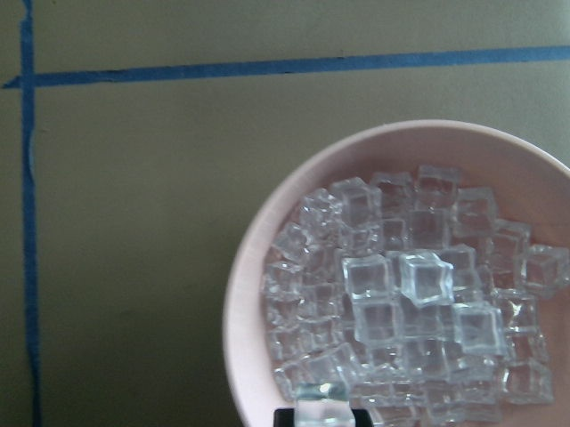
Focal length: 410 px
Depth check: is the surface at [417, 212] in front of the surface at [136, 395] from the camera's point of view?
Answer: Yes
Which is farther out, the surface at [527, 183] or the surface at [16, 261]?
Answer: The surface at [16, 261], by depth.
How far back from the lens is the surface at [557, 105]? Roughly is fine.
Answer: Looks like 297 mm.
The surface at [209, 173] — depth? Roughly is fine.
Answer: About 300 mm from the camera.
